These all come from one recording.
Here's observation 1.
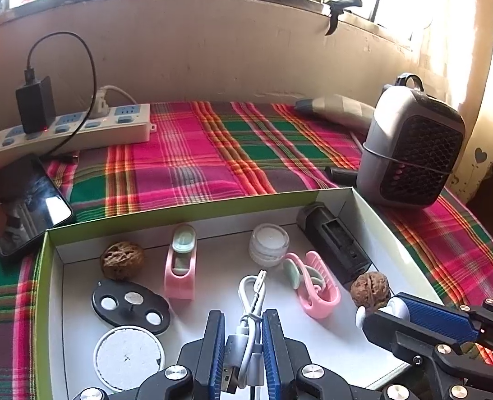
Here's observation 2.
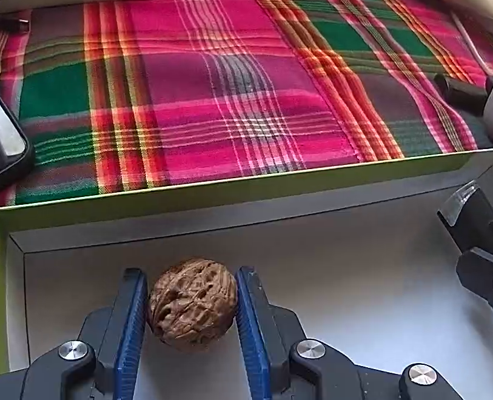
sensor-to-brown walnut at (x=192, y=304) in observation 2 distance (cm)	10.3
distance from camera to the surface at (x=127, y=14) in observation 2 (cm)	20.6
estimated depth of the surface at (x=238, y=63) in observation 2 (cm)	20.0
